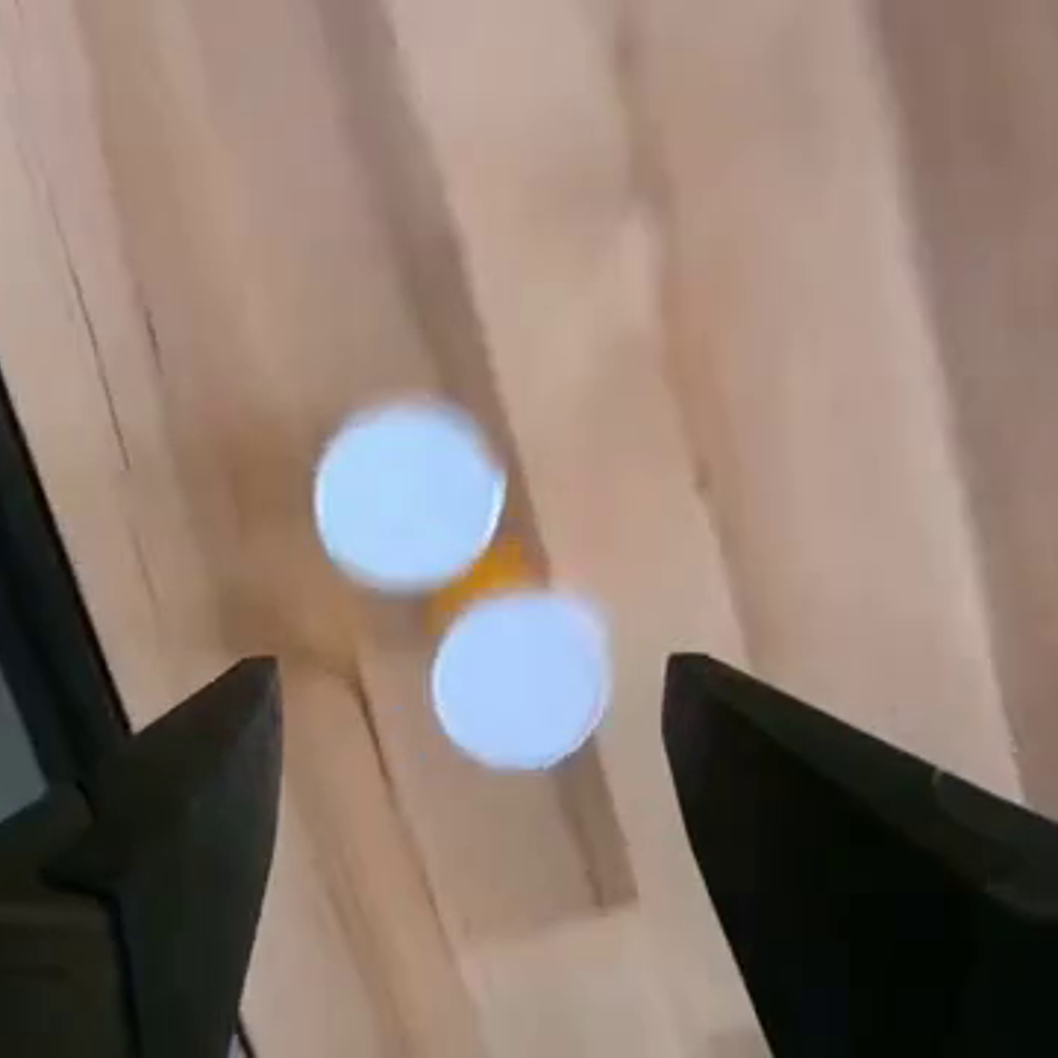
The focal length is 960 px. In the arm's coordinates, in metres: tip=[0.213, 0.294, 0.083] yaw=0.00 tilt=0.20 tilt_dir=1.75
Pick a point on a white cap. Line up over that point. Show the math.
White cap: at (518, 671)
Where the gripper would land: (478, 631)
Offset right in the picture ≈ 0.006 m
Offset up in the picture ≈ -0.006 m
Picture right, in the arm's axes = (cos(yaw), sin(yaw)) = (cos(0.00), sin(0.00)) = (1.000, 0.000)
Picture up, in the arm's axes = (-sin(yaw), cos(yaw)) = (0.000, 1.000)
Move = offset right * picture right + offset up * picture up = 0.006 * (1.000, 0.000) + (-0.006) * (0.000, 1.000) = (0.006, -0.006) m
New position = tip + move = (0.213, 0.294) + (0.006, -0.006) = (0.219, 0.288) m
Length of the move = sqrt(0.006^2 + (-0.006)^2) = 0.008 m
Already lined up (within 0.02 m)? 0.008 < 0.02, so yes
